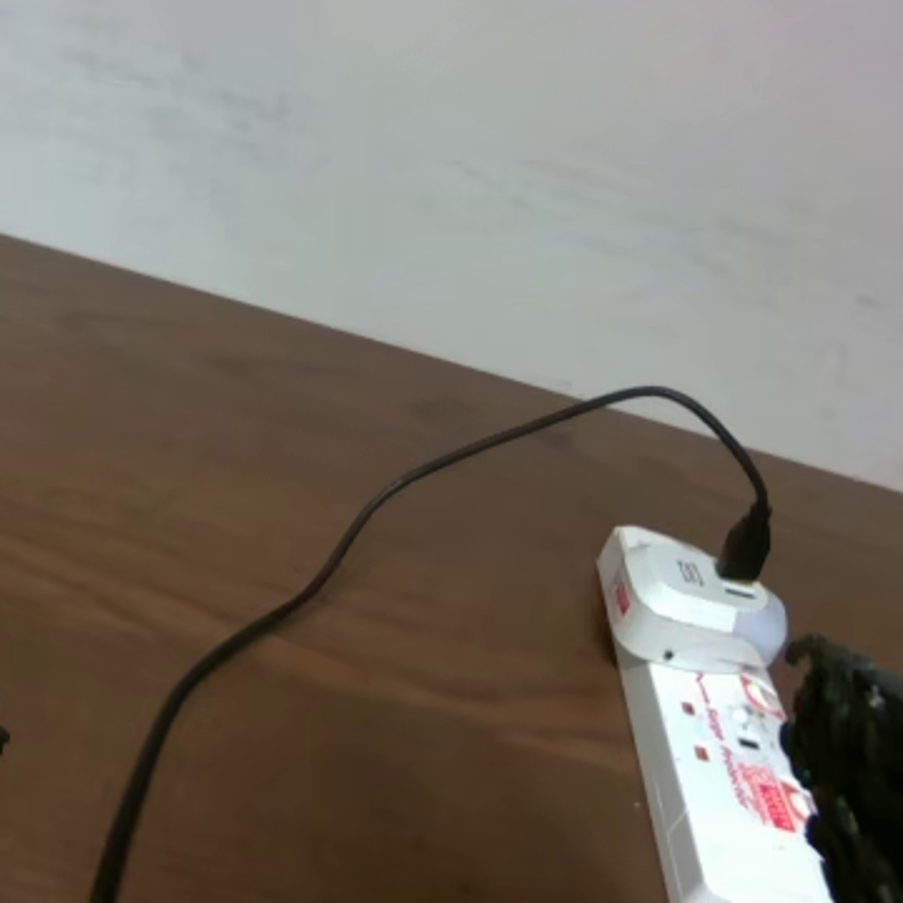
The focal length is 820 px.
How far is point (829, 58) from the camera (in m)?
0.493
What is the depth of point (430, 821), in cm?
26.9
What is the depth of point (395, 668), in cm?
32.3
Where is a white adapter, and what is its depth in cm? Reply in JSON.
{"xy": [698, 625], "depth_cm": 32.8}
